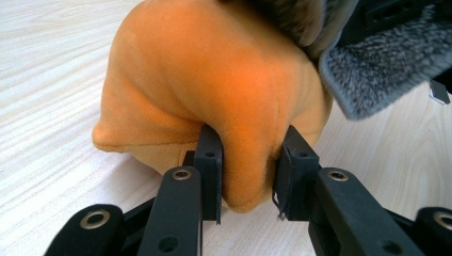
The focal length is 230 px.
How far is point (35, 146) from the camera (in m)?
0.15
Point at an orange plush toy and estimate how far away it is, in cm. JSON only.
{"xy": [208, 67], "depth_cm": 7.4}
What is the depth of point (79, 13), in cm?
24.7
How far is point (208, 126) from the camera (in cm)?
9.5
